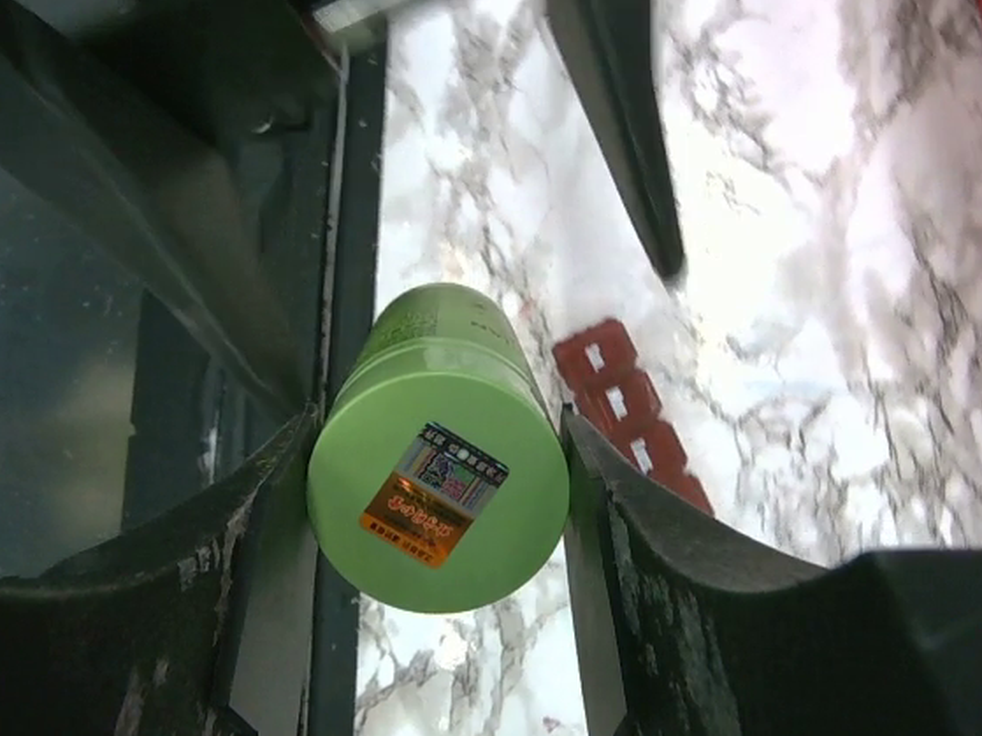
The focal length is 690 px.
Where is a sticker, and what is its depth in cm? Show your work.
Pixel: (443, 482)
Edge pixels: (395, 469), (471, 522)
Span in the image = sqrt((471 - 395)^2 + (522 - 469)^2) = 93 px
Real span ≈ 1.7 cm
Distance = focal length * real span / span in the image = 690 * 1.7 / 93 = 12.6 cm
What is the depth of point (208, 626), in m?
0.074
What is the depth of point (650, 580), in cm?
6.4
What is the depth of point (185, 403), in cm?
42.8
